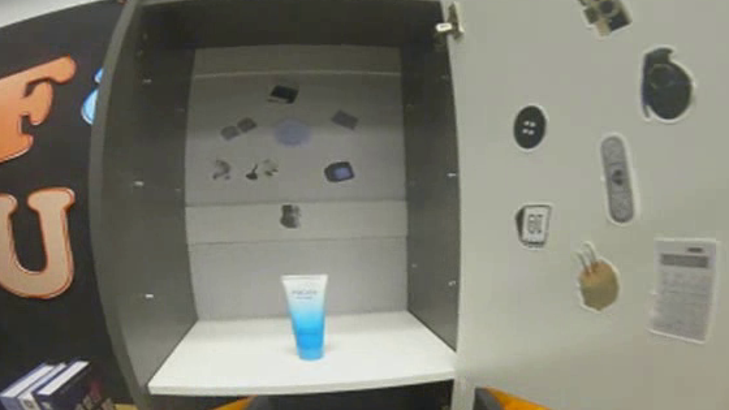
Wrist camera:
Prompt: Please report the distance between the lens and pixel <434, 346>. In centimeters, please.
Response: 54.6 centimeters

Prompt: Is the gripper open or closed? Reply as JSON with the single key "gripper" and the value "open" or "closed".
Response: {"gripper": "open"}

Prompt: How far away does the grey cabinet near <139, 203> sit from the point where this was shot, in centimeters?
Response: 45.5 centimeters

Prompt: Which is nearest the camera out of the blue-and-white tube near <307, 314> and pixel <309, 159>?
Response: The blue-and-white tube near <307, 314>

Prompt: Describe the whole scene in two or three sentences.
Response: An open grey cabinet holds a single blue-and-white squeeze tube standing on its white shelf. Pictures of various objects are stuck to the cabinet's back panel and to the open door on the right. To the left is a dark wall with large orange letters, with some books at the lower left.

